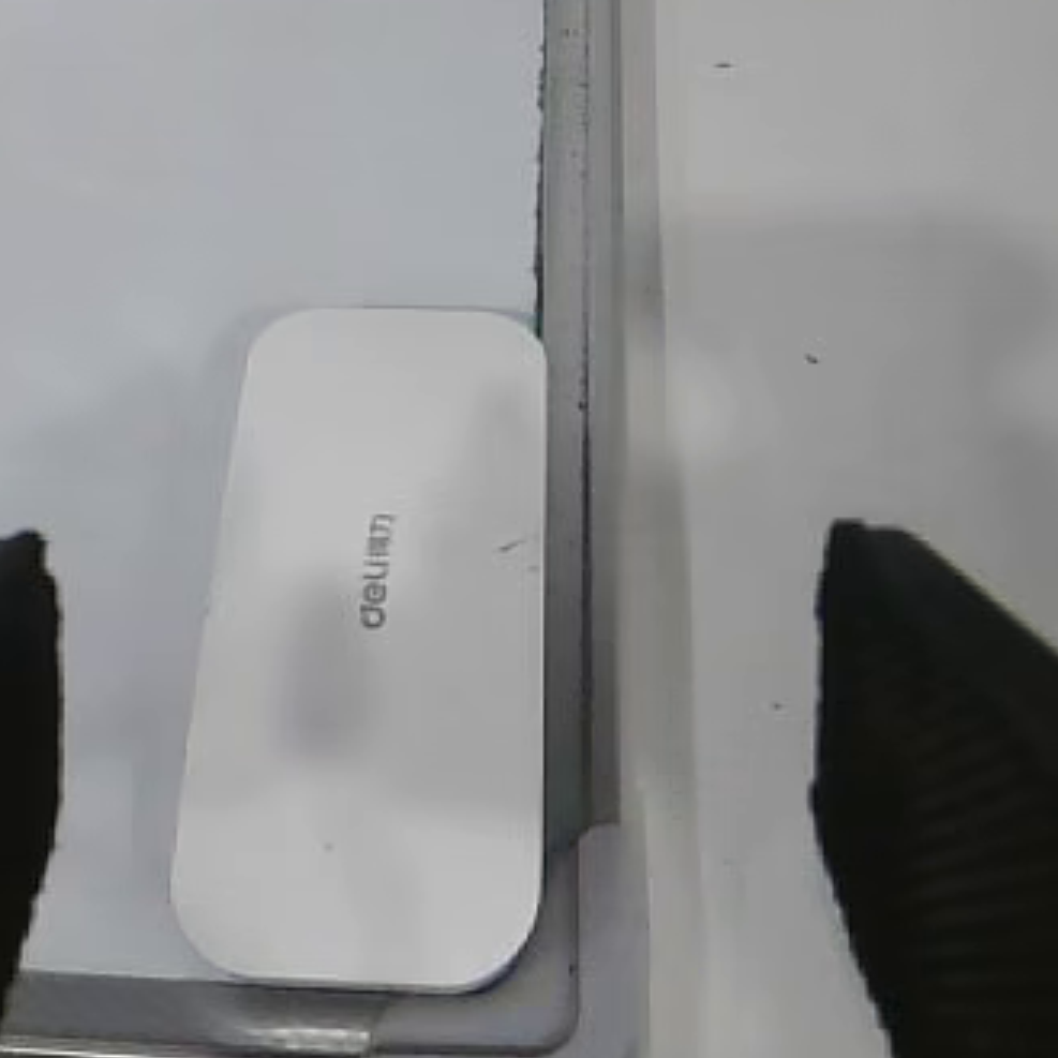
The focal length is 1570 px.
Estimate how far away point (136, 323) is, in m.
0.36
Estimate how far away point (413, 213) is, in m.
0.38
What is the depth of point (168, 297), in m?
0.36
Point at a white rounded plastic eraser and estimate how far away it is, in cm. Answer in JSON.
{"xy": [368, 647], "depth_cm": 28.0}
